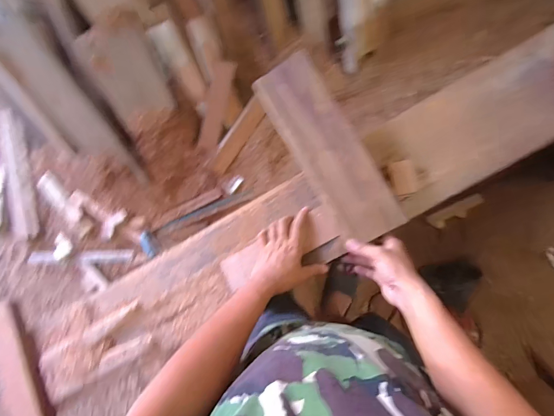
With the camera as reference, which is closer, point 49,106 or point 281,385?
point 281,385

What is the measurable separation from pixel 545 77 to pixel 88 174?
4.668ft

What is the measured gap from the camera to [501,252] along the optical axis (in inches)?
49.62

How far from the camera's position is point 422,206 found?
66.7 centimetres

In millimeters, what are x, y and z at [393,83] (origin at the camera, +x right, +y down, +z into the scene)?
(398, -429, 1113)

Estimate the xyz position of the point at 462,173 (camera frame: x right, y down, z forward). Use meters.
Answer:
(0.383, -0.073, 0.684)

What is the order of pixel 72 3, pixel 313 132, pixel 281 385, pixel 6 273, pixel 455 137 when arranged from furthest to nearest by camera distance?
pixel 6 273
pixel 72 3
pixel 455 137
pixel 313 132
pixel 281 385

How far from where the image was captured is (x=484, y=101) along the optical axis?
69.7cm

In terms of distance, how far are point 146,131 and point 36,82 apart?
36.4 centimetres

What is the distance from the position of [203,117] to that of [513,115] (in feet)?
3.03

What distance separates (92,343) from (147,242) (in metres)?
0.37

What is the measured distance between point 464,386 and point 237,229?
0.47 metres

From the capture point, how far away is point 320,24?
3.399 ft

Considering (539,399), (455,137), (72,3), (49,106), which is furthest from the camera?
(539,399)

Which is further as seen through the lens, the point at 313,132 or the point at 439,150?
the point at 439,150

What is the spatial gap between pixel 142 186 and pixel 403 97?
1030mm

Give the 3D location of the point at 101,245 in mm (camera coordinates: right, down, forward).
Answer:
(-768, 162, 1366)

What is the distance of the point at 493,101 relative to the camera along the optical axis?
710mm

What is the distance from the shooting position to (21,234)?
1420 millimetres

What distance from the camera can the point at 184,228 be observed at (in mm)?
1335

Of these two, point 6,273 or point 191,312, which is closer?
point 191,312

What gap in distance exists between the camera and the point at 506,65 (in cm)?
70.4

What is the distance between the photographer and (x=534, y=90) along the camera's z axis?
676 mm
